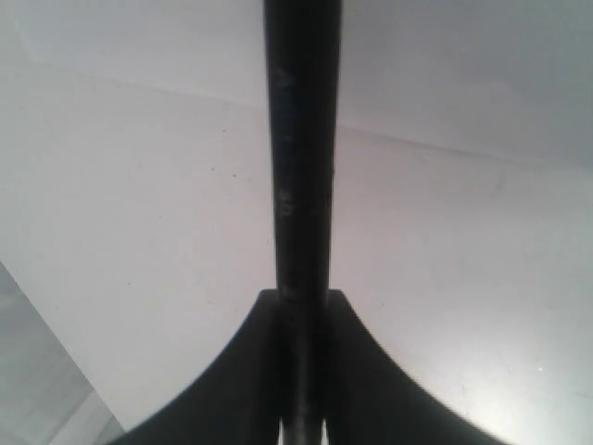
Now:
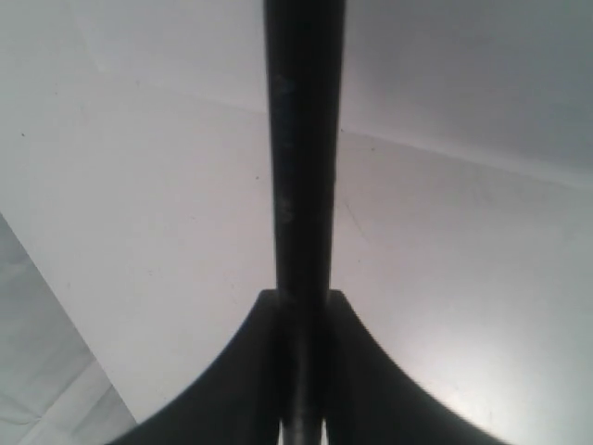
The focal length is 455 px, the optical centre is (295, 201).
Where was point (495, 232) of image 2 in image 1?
[432, 193]
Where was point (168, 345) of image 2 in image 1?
[156, 360]
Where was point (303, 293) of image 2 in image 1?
on the gripper
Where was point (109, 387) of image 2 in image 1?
[111, 417]
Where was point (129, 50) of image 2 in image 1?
[81, 56]
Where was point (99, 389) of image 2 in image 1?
[100, 421]
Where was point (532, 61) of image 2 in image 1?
[433, 17]
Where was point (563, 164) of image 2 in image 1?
[479, 115]
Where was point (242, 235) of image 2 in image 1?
[208, 231]
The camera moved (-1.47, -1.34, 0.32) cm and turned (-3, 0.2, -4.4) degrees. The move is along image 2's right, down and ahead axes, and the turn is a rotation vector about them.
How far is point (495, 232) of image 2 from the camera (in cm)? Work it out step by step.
Same point in image 1: (432, 193)
Lens distortion: small
Without the rotation = (432, 193) rotated by (3, -0.2, 4.4) degrees = (432, 180)
Shift in x = 432 − 495 = -63 px
Pixels from centre = 432 − 295 = 137 px
Depth = (focal length × move right − pixels from centre × move ahead) ÷ shift = (455 × (-1.47) − 137 × 0.32) ÷ (-63) = (-668.85 − 43.84) ÷ (-63) = -712.69 ÷ (-63) = 11.3 cm
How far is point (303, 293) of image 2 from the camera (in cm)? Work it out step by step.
Same point in image 1: it moves with the camera, so can't triangulate
Depth by eye ≈ 10.0 cm
